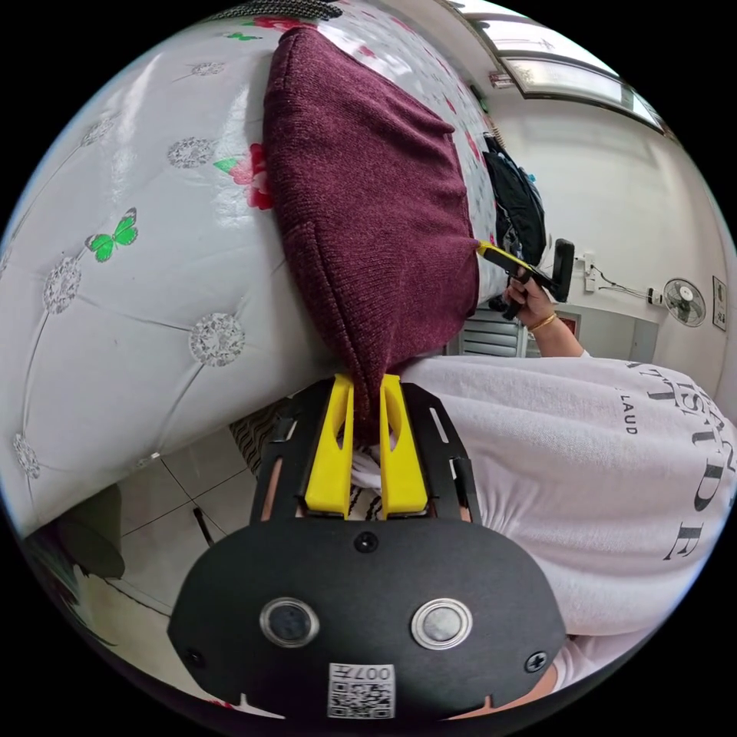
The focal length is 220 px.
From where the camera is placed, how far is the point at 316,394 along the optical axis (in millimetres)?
103

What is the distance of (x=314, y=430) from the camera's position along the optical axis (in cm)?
8.5

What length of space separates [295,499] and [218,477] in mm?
1166

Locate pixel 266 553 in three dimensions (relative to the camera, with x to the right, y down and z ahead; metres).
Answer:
(-0.028, 0.046, 0.041)

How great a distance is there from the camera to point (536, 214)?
0.73m

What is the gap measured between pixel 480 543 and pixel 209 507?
50.73 inches

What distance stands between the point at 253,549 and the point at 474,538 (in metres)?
0.06

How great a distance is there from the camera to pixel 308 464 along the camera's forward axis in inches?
2.82

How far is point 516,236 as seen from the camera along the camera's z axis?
2.677 feet

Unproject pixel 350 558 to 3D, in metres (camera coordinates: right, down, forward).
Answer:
(-0.005, 0.045, 0.042)

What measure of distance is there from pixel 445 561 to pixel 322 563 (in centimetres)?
3.1

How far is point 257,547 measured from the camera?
0.04 m

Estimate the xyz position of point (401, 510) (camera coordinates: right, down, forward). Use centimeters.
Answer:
(1.0, 4.4, 6.2)

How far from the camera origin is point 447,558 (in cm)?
4.1

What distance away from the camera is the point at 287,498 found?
6.0cm

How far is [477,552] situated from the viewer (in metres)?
0.04
